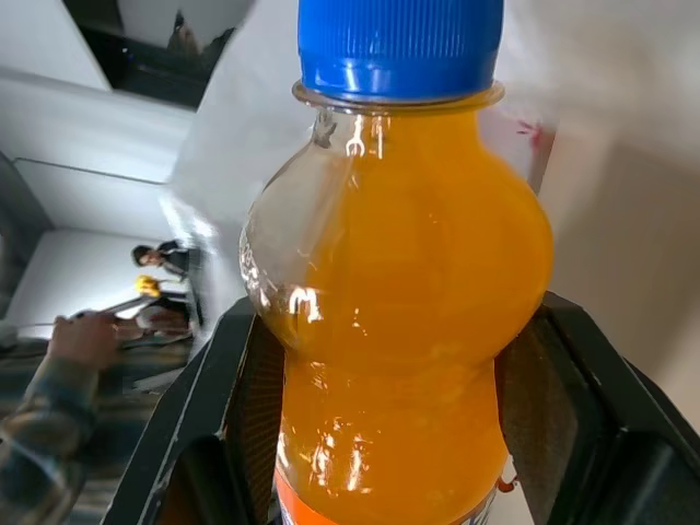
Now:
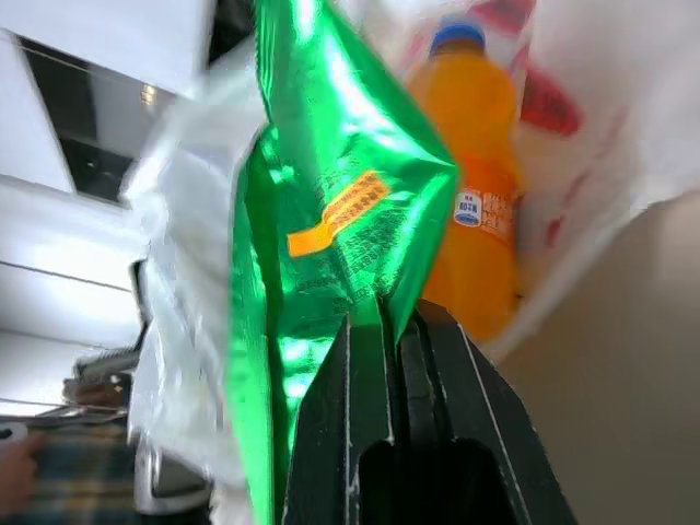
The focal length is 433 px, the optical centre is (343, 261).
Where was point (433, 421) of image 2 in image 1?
on the gripper
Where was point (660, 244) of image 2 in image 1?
out of view
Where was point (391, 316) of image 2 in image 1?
on the gripper
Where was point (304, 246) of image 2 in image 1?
out of view
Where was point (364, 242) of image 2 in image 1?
out of view
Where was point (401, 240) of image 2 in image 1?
out of view
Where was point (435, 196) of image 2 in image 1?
out of view
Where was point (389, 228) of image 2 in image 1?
out of view
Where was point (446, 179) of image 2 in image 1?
out of view
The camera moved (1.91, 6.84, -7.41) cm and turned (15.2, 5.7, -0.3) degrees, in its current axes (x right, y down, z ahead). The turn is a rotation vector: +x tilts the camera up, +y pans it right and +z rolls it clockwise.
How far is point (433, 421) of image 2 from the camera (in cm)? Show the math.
In image 1: it moves with the camera, so can't triangulate
Depth ≈ 6.2 cm
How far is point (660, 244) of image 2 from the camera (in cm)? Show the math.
In image 1: out of view, so can't triangulate
Depth ≈ 12.3 cm
